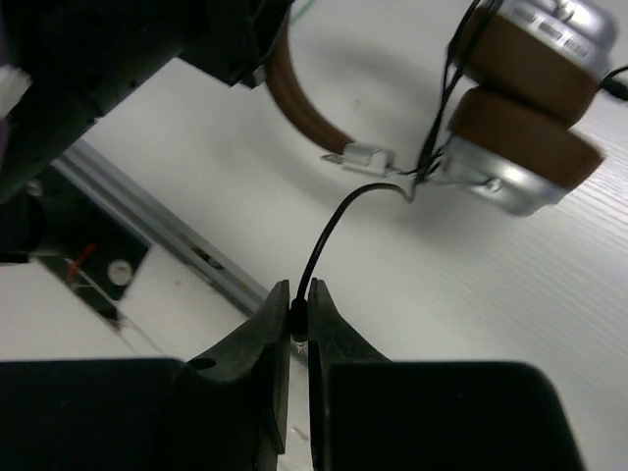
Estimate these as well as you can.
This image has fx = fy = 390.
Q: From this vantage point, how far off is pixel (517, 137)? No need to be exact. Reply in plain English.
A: The z-distance from the camera to pixel (517, 137) is 179 millimetres.
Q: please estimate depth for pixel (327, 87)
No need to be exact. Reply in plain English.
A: Pixel (327, 87) is at a depth of 352 millimetres.
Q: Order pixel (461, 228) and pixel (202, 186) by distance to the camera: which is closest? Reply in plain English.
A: Depth-wise, of pixel (461, 228) and pixel (202, 186), the nearer is pixel (461, 228).
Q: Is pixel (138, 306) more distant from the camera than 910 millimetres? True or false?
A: false
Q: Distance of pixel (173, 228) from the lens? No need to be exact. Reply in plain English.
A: From the viewpoint of this photo, pixel (173, 228) is 405 millimetres away.
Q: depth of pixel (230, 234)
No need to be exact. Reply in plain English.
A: From the viewpoint of this photo, pixel (230, 234) is 382 millimetres away.
